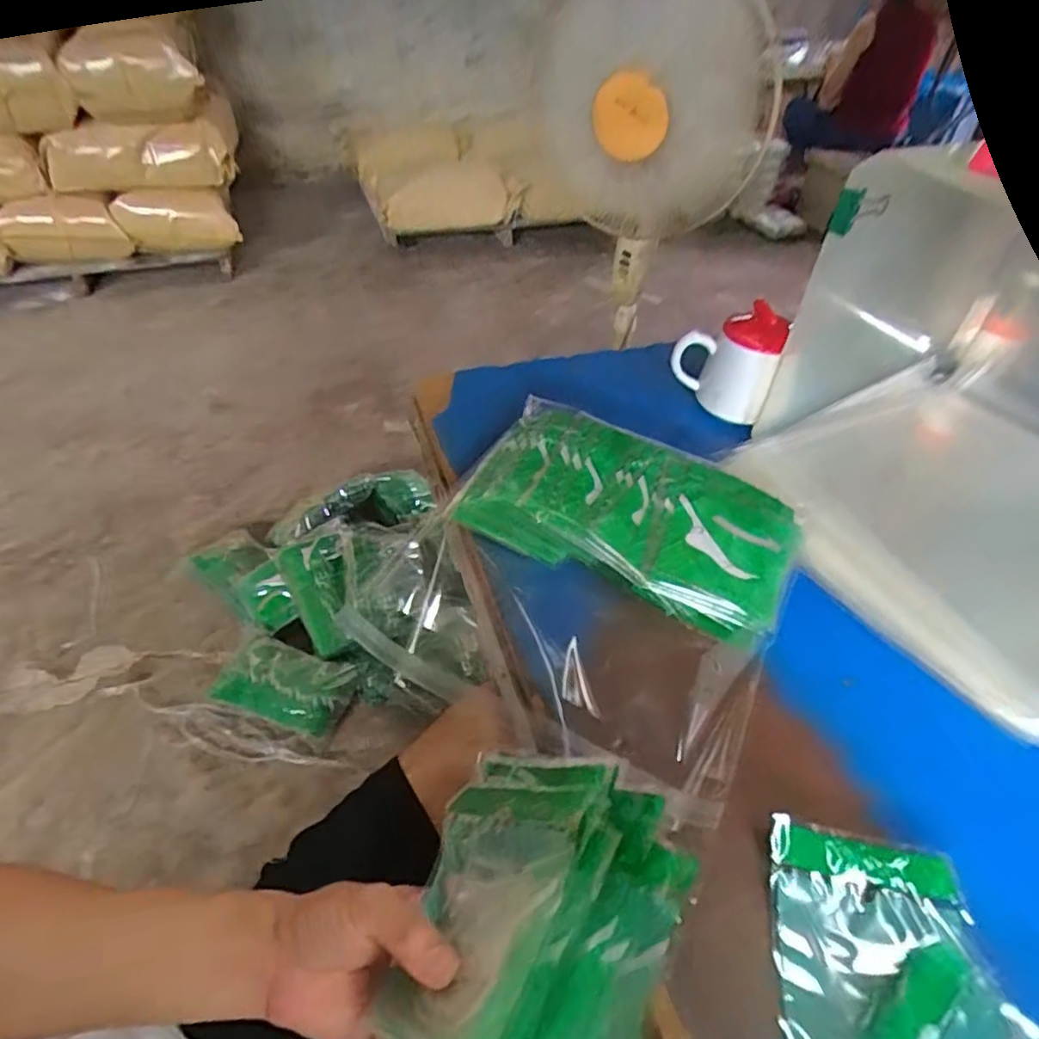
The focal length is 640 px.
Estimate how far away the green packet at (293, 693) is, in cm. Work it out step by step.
Edge pixels: (227, 663), (349, 708)
True size ≈ 25.0 cm
Apparent size = √((349 − 227)² + (708 − 663)²) = 130 px
Depth = focal length × true size / apparent size = 640 × 25.0 / 130 = 123.1 cm
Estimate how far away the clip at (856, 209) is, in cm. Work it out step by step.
Edge pixels: (825, 235), (890, 196)
True size ≈ 5.9 cm
Apparent size = √((890 − 825)² + (235 − 196)²) = 76 px
Depth = focal length × true size / apparent size = 640 × 5.9 / 76 = 49.7 cm
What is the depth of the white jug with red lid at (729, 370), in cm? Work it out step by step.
Edge pixels: (761, 298), (715, 418)
True size ≈ 13.2 cm
Apparent size = √((761 − 715)² + (418 − 298)²) = 129 px
Depth = focal length × true size / apparent size = 640 × 13.2 / 129 = 65.5 cm
